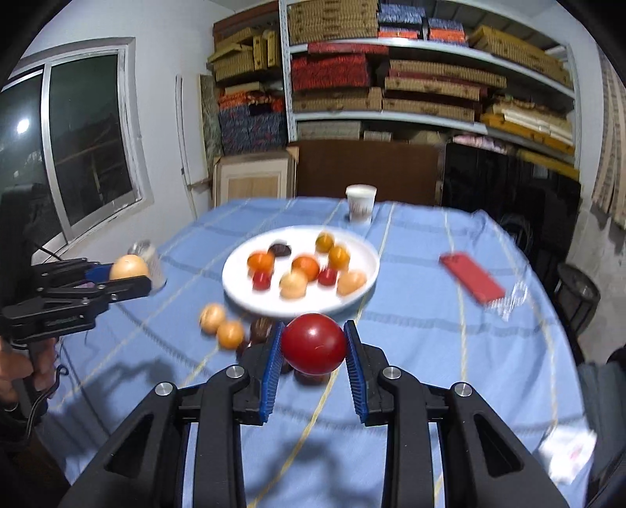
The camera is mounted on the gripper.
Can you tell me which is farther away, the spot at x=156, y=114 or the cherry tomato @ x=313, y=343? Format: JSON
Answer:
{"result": "spot at x=156, y=114"}
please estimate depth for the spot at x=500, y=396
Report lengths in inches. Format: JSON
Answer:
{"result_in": 7.3}
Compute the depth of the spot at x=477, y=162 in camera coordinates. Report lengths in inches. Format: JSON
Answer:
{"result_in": 37.7}
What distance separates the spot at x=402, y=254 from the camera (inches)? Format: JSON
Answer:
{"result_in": 18.0}
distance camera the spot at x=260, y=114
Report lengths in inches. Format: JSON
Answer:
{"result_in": 56.2}
